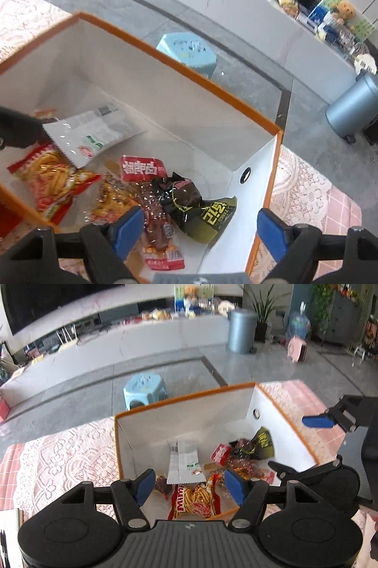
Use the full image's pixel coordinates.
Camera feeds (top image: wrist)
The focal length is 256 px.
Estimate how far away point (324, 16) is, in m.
1.30
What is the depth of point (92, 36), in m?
0.27
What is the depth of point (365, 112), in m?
1.22
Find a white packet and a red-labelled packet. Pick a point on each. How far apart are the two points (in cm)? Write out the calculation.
White packet: at (92, 133), depth ~ 26.9 cm
Red-labelled packet: at (143, 168), depth ~ 28.3 cm
Difference across the image ~ 6.9 cm
Depth difference = 28.3 - 26.9 = 1.4 cm
Straight-line distance = sqrt(difference across the image**2 + depth difference**2) = sqrt(6.9**2 + 1.4**2) = 7.0 cm
